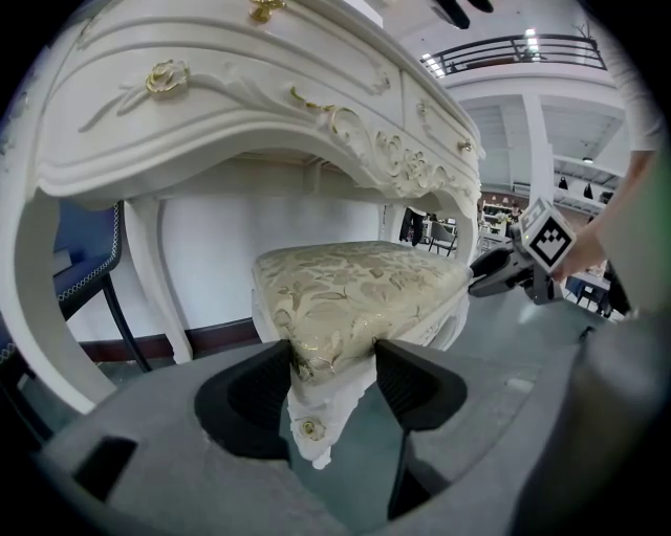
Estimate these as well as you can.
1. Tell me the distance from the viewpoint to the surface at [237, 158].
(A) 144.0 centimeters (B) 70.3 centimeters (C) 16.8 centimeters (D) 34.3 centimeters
(D)
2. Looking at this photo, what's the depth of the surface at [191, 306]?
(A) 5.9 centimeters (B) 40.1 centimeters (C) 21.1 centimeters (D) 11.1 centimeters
(B)
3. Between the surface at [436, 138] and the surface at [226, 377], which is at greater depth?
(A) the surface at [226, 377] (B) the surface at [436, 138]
(B)
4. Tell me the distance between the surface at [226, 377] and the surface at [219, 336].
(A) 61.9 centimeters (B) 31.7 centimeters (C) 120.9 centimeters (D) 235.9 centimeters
(A)
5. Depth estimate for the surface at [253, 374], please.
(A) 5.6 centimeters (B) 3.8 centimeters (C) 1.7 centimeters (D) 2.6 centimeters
(A)
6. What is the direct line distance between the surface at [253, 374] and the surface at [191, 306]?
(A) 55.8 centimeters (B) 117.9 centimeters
(A)
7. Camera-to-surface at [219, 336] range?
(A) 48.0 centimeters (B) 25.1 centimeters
(A)
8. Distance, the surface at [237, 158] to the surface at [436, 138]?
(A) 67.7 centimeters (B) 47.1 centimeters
(B)
